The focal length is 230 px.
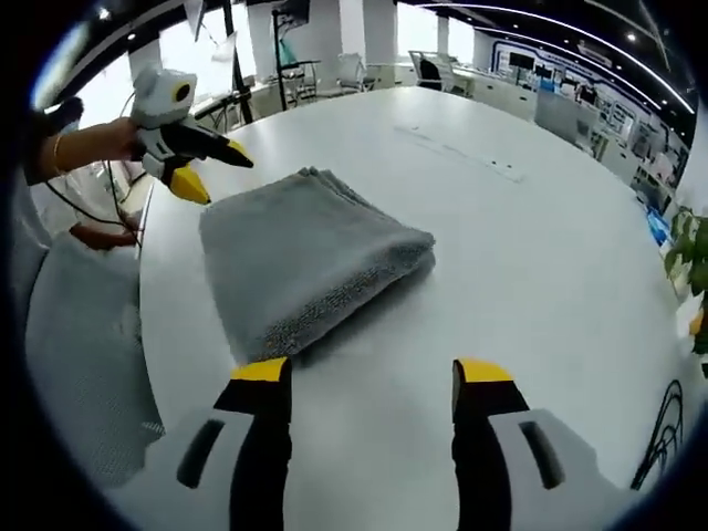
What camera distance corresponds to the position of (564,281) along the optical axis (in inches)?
7.56

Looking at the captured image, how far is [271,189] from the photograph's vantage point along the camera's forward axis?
235 millimetres

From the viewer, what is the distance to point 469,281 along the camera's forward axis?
0.20 meters

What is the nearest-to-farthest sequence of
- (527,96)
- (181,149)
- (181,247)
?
(181,149), (181,247), (527,96)

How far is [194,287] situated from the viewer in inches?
8.30

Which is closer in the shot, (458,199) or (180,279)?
(180,279)

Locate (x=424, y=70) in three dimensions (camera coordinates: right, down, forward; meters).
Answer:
(0.625, -2.003, 1.843)

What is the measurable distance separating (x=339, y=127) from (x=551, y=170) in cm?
48.7

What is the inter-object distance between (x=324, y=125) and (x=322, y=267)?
1.565ft

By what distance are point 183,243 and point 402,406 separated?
330 millimetres

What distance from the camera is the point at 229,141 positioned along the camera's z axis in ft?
0.79

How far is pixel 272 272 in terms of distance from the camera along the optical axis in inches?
6.35

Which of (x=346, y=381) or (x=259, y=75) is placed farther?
(x=259, y=75)

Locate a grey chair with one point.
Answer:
(83, 354)

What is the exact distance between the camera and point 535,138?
1.628 ft

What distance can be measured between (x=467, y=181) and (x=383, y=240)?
0.23 meters

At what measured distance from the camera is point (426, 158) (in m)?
0.36

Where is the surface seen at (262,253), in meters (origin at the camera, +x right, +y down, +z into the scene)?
(-0.082, -0.004, 0.175)
